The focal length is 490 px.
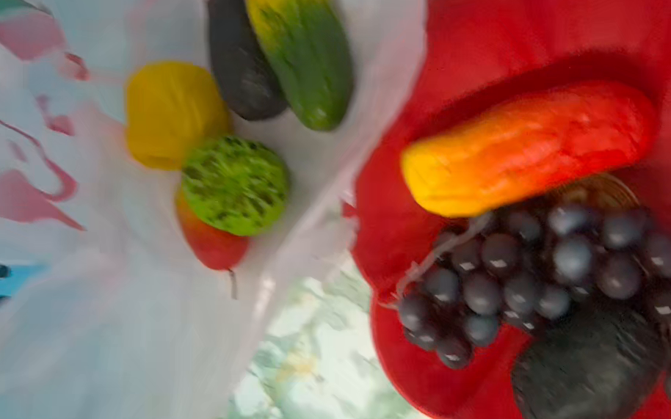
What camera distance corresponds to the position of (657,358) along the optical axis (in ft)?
0.616

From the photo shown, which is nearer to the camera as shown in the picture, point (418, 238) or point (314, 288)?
point (418, 238)

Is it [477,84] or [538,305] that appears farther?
[477,84]

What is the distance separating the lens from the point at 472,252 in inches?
9.10

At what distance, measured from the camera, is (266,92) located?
0.343 meters

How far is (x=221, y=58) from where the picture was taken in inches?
13.80

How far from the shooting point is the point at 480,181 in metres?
0.234

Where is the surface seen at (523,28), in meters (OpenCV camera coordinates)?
(0.088, -0.077, 0.231)

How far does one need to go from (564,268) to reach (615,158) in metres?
0.053

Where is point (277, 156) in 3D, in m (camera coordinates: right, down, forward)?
(-0.038, -0.033, 0.367)

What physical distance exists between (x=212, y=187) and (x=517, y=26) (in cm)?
21.1

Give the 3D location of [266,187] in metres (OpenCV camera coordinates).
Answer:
(-0.043, -0.012, 0.350)

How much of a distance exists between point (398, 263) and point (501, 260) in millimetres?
83

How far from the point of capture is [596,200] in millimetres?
232

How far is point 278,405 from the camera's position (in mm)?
422

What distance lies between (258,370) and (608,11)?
35.9 centimetres

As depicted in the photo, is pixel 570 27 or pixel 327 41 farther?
pixel 327 41

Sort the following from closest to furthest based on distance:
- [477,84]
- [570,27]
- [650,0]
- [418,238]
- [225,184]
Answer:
1. [650,0]
2. [570,27]
3. [477,84]
4. [418,238]
5. [225,184]

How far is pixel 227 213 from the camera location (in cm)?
34.4

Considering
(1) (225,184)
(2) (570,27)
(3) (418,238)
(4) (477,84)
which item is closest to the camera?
(2) (570,27)

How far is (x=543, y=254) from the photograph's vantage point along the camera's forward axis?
22.3 cm

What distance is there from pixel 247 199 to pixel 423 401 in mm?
172

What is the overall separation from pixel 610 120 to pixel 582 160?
19 mm
